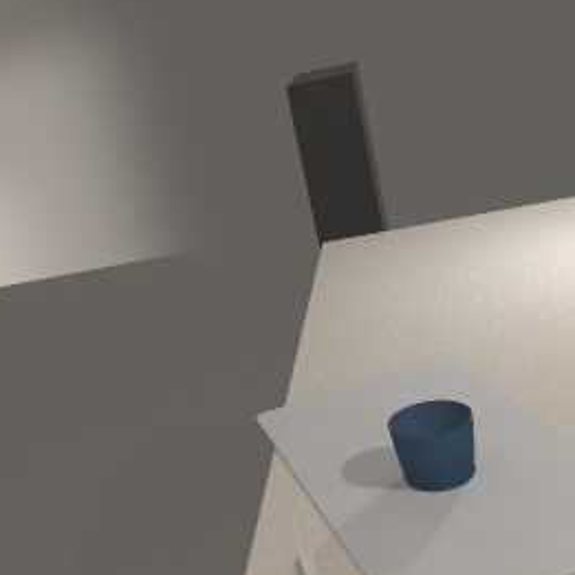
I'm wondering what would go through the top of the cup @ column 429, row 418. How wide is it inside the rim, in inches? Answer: 3 in
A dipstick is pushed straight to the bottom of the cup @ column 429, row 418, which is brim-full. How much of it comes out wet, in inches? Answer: 2 in
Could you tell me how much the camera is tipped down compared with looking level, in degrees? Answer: 16°
